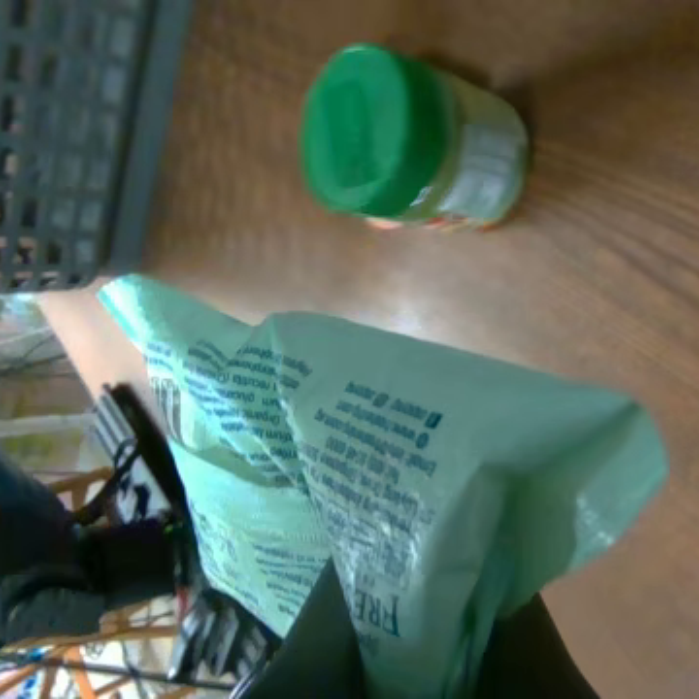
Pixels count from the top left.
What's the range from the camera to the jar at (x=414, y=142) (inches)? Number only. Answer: 9.4
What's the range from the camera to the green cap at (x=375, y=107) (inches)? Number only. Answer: 9.7
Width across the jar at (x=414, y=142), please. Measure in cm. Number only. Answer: 6.2
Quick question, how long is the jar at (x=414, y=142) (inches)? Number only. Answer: 4.0
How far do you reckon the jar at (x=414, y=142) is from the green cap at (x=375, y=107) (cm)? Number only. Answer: 2.3
